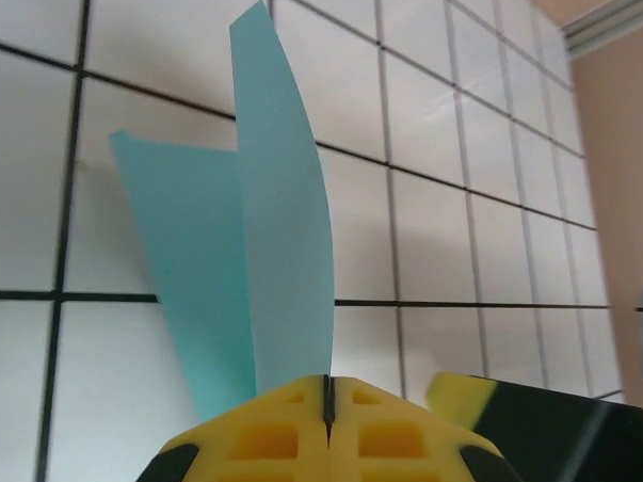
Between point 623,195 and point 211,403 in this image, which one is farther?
point 623,195

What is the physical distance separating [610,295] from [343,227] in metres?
0.46

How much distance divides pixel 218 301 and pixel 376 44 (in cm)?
23.9

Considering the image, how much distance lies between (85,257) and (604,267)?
1.994 feet

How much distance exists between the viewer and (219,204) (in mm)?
219

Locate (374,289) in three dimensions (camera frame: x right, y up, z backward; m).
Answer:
(0.035, -0.032, -0.277)

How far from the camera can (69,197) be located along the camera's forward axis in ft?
0.58

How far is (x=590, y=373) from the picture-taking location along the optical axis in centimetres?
46.3

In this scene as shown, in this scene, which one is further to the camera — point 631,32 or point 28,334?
point 631,32

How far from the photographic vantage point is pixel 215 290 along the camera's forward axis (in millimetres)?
209

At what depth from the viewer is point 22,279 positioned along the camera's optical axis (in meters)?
0.16

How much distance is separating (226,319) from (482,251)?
249mm

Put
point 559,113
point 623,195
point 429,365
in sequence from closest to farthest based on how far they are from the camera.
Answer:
point 429,365, point 559,113, point 623,195

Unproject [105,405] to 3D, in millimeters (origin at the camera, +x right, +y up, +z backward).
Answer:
(-88, -67, -170)

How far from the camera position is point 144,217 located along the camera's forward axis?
194 mm

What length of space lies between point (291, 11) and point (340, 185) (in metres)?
0.12

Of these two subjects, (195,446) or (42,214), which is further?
(42,214)

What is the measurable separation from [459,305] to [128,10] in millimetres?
290

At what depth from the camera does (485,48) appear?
44.5 centimetres

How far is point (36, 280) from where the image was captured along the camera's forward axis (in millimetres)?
164

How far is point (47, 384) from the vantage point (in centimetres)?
16.0

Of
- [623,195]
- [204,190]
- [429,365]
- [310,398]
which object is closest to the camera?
[310,398]

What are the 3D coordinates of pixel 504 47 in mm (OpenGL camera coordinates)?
(209, 220, -477)
